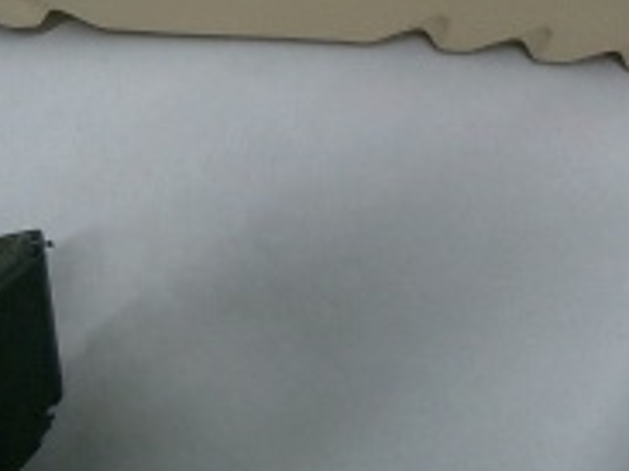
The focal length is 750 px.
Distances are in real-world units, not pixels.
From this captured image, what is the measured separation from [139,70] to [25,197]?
1.11 inches

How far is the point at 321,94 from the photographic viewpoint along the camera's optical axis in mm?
124

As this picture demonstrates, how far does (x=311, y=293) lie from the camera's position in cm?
11.0

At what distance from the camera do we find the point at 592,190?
0.375 feet

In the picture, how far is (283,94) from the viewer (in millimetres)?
124

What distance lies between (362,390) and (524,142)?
0.155ft

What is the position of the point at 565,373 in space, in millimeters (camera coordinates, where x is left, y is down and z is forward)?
(-35, 19, 104)

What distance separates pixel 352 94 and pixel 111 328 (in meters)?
0.053

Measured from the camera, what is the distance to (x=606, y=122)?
4.68 inches

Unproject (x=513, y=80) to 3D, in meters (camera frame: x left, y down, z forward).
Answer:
(-0.033, -0.026, 0.123)

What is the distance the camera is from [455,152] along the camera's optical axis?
0.387 ft

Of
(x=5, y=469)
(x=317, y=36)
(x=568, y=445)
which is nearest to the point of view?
(x=5, y=469)

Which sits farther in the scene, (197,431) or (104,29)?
(104,29)

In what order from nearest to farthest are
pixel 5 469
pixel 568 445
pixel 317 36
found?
1. pixel 5 469
2. pixel 568 445
3. pixel 317 36

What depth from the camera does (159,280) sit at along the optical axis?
112 millimetres

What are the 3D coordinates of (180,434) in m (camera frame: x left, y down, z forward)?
(0.018, 0.027, 0.104)

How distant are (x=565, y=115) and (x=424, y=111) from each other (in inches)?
0.91

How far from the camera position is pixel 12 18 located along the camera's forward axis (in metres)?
0.125

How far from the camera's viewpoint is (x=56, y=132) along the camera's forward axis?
0.404 feet

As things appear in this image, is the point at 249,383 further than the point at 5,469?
Yes

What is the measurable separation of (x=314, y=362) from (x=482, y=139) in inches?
1.76
